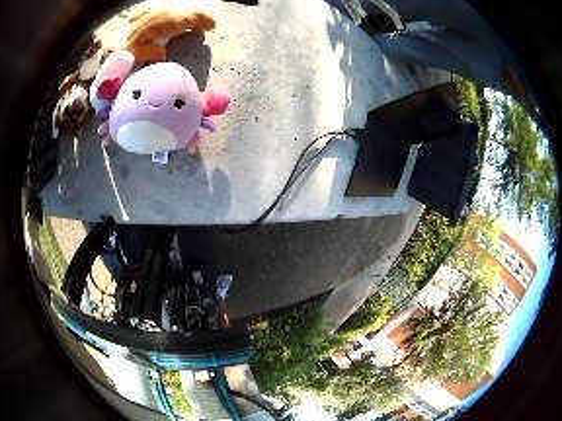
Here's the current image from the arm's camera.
**Question:** Give me the range from the camera to point 176,90. Use centimetres.
**Answer:** roughly 9.7cm

**Question:** Work out how far point 399,229 is from the camera's viewpoint. Use centimetres.
**Answer:** roughly 219.6cm

**Question:** Where along the depth axis is point 293,293, counting from the camera (centimetres)?
**Answer:** roughly 152.8cm

**Question:** Can you tell me whether point 254,219 or point 289,289 is closer to the camera?
**Answer:** point 254,219

